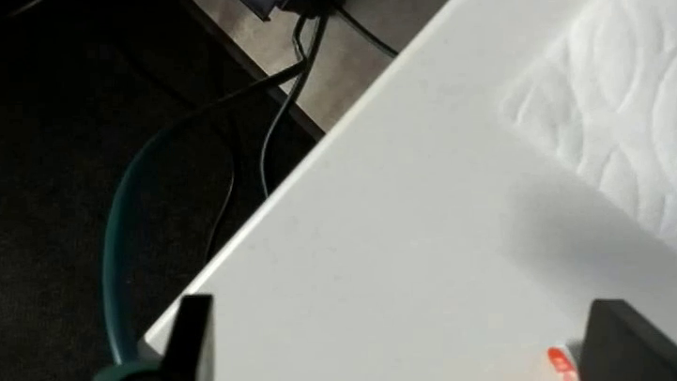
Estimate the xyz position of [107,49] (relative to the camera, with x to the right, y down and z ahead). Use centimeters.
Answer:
(-40.7, -24.9, 120.3)

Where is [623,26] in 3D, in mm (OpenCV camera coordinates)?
(67, -39, 177)

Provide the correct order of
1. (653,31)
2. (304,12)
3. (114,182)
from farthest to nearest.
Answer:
(114,182) > (304,12) > (653,31)

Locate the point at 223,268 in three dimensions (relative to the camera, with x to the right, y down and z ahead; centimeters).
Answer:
(-3.8, 2.6, 22.3)

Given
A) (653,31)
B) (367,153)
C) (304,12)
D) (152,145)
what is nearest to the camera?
(653,31)

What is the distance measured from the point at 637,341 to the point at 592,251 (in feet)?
0.175

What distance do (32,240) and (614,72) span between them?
4.476 ft

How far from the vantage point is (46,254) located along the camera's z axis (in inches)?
53.00

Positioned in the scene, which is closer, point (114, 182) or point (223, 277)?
point (223, 277)

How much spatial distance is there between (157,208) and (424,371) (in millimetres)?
1103

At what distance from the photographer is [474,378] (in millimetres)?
209

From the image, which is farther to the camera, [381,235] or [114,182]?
[114,182]

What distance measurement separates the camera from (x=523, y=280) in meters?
0.198

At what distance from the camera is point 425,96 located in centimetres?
19.5

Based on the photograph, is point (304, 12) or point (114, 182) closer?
point (304, 12)

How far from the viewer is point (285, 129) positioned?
1.152 m

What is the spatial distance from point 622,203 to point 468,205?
3.8 cm

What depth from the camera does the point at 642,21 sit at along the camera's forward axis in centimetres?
17.5

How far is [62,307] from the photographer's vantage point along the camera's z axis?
1.369 m

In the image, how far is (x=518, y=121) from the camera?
0.619ft

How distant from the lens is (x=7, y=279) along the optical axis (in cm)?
138.9

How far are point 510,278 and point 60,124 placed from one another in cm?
121.9

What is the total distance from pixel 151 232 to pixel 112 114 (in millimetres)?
227
